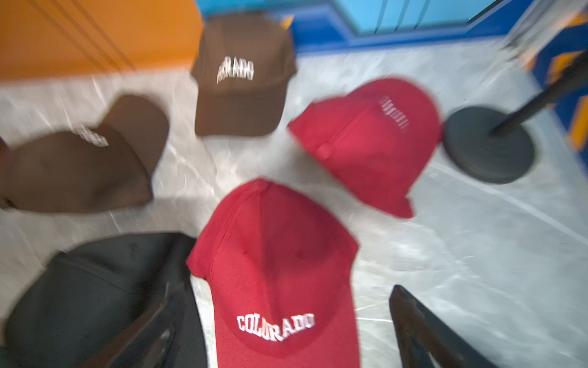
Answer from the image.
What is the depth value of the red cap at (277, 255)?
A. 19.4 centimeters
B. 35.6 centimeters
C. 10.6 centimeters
A

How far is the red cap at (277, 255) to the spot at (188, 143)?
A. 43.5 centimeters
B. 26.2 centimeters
B

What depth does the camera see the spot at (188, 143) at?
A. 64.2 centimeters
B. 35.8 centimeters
B

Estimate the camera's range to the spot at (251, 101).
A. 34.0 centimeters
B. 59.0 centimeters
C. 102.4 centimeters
A

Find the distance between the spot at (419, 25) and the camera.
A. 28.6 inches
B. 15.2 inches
B

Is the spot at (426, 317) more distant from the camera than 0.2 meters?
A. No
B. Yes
A

